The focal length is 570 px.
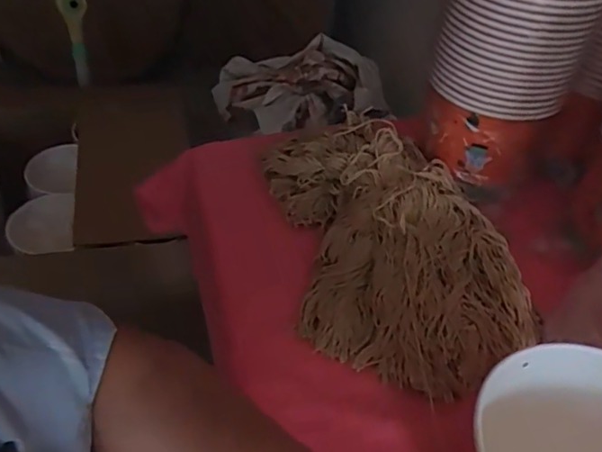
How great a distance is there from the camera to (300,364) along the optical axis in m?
0.524

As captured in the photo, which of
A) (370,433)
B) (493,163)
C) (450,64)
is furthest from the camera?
(493,163)

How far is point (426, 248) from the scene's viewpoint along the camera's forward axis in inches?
22.16

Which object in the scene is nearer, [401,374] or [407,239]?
[401,374]

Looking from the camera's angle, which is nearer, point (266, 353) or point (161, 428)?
point (161, 428)

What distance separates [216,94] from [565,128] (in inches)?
31.25

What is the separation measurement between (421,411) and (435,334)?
65mm

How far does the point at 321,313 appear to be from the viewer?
55.3cm

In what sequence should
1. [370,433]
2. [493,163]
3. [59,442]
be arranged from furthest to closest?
1. [493,163]
2. [370,433]
3. [59,442]

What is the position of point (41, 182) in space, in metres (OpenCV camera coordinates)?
(-0.498, -0.084, 1.101)

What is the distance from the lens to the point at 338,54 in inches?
45.75

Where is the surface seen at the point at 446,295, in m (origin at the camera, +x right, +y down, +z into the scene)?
(0.134, 0.064, 0.524)

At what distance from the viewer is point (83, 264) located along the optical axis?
959mm

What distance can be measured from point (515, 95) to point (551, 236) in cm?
16.1

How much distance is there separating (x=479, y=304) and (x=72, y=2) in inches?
47.69

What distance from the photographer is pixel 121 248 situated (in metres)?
0.966

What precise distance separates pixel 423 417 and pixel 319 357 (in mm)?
106

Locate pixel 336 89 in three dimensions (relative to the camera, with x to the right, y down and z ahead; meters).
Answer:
(0.074, -0.280, 1.172)

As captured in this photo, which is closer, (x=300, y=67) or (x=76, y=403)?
(x=76, y=403)

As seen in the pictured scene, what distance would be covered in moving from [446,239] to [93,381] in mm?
353

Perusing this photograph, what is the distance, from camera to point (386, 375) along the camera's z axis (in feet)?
1.692

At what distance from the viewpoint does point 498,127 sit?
24.96 inches

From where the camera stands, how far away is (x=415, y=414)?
1.585 feet
